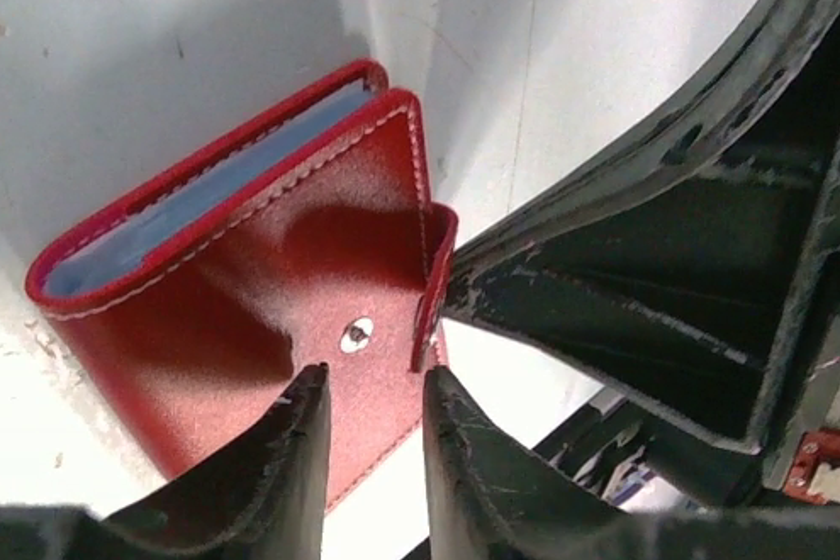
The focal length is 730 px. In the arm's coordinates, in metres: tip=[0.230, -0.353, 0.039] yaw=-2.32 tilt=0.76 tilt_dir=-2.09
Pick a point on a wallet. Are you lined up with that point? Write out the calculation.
Wallet: at (255, 270)
Going straight down, the gripper lands at: (323, 340)
Gap right in the image ≈ -0.013 m
Gap up in the image ≈ 0.026 m
Image right, in the arm's axes = (cos(yaw), sin(yaw)) = (cos(-2.32), sin(-2.32)) = (-0.681, -0.732)
Image up, in the arm's axes = (-sin(yaw), cos(yaw)) = (0.732, -0.681)
Move = gap right * image right + gap up * image up = -0.013 * (-0.681, -0.732) + 0.026 * (0.732, -0.681) = (0.028, -0.008) m
New position = tip + move = (0.230, -0.353) + (0.028, -0.008) = (0.258, -0.361) m
Length of the move = sqrt(0.028^2 + (-0.008)^2) = 0.029 m
Lined up (within 0.02 m)? 0.029 >= 0.02, so no
